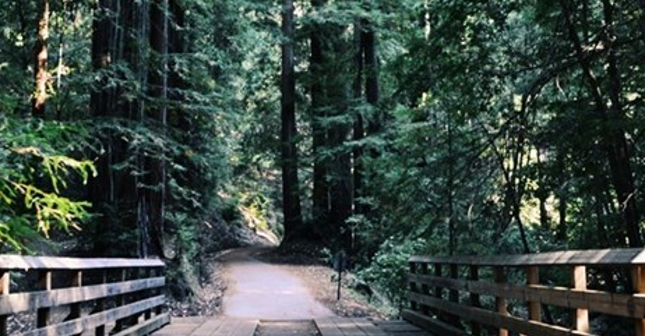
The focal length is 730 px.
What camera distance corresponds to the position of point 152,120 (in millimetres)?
12951

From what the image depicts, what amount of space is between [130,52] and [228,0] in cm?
542

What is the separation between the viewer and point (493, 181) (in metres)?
11.2

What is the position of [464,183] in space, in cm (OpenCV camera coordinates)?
(191, 21, 998)

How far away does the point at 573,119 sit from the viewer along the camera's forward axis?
8.91 m

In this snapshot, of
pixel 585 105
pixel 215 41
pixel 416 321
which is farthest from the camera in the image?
pixel 215 41

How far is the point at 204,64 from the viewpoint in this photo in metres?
17.3

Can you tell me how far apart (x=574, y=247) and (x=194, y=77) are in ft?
30.0

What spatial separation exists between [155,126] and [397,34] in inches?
600

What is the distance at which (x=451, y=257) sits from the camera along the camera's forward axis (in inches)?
329

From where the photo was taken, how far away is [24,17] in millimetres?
19356

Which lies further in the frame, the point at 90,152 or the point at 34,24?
the point at 34,24

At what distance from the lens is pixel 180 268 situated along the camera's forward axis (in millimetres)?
15097

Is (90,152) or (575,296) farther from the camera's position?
(90,152)

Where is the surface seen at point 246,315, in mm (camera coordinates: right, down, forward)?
(-1531, 2970, 14637)

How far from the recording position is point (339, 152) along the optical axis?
24019mm

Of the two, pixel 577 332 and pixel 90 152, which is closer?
pixel 577 332

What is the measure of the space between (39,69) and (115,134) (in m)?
5.90

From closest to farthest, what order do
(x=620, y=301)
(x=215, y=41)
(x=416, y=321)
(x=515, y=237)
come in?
1. (x=620, y=301)
2. (x=416, y=321)
3. (x=515, y=237)
4. (x=215, y=41)

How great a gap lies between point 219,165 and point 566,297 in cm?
1772

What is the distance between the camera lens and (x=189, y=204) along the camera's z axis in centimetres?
2009

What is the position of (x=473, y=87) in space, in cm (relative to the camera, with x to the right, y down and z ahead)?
(207, -111, 1017)

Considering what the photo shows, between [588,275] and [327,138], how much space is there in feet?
62.9
